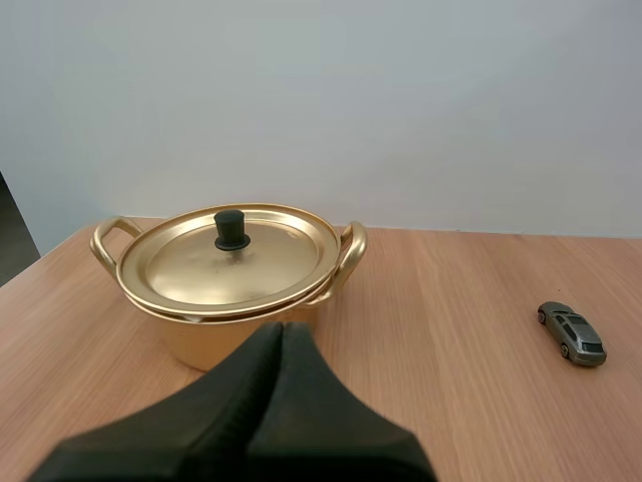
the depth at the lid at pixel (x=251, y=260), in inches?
approx. 11.2 inches
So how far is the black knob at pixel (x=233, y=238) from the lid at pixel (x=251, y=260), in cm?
approx. 2.4 centimetres
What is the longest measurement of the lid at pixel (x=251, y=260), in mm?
approx. 161 millimetres
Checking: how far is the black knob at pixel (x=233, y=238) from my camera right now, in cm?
approx. 29.5 centimetres
